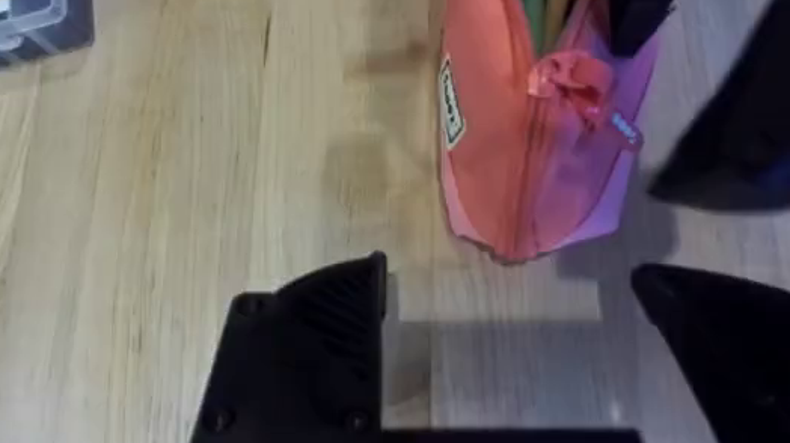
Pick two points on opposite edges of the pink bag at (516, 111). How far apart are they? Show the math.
Physical span ~ 7.9 cm
Edges: (442, 111), (636, 111)
Span in pixels = 636 - 442 = 194 px
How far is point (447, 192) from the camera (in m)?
0.264
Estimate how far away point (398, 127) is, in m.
0.286
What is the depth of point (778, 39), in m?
0.104
